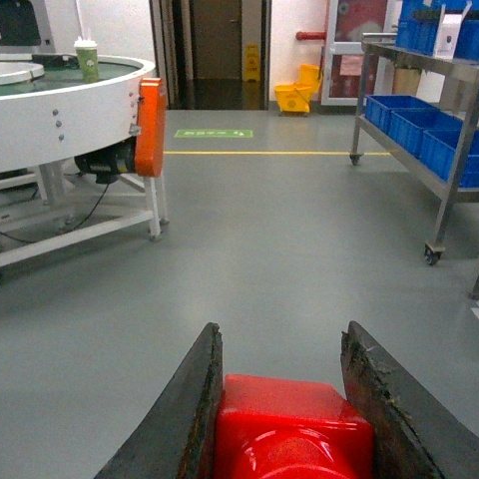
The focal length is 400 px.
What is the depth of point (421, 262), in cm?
200.2
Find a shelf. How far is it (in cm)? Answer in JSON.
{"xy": [464, 148], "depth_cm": 168.0}
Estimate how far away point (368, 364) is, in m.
0.083
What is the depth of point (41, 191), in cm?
252.4
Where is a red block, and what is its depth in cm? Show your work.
Pixel: (292, 434)
Opposite edges: (217, 425), (372, 433)
Apparent span = sqrt((372 - 217)^2 + (433 - 425)^2) = 155 px
Physical span: about 3.0 cm
Distance = focal length * physical span / apparent span = 400 * 3.0 / 155 = 7.7 cm
